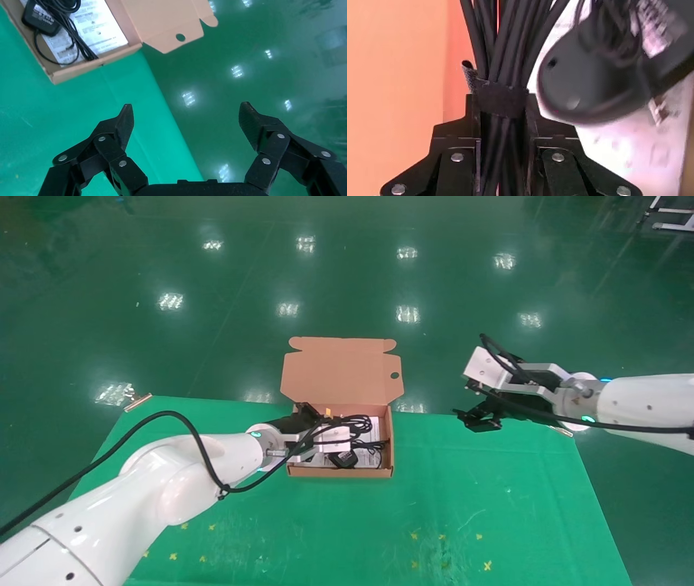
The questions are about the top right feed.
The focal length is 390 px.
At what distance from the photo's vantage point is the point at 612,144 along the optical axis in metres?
0.249

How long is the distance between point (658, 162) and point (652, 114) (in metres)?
0.028

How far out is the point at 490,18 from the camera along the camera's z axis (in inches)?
5.69

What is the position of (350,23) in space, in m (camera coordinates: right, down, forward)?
(-0.151, -0.067, 0.335)

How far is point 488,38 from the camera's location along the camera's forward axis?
0.146 metres

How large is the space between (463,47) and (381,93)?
9.0cm

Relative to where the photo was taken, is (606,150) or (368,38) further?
(368,38)

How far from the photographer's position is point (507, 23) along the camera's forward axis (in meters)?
0.142

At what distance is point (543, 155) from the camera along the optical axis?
0.124 meters

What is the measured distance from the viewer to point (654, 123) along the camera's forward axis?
23.3 centimetres

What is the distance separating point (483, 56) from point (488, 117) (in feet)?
0.077

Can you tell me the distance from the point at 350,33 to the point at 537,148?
26.9cm

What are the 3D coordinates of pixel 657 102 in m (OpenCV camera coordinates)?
(0.077, 0.003, 0.231)

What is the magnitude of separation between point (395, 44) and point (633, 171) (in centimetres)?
20.0

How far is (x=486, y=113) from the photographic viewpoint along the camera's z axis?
151 mm

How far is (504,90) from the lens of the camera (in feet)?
0.480

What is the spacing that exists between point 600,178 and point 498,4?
0.238ft

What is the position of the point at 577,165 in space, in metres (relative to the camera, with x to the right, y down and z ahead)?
(0.018, 0.021, 0.126)

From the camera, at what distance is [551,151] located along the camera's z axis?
0.127m
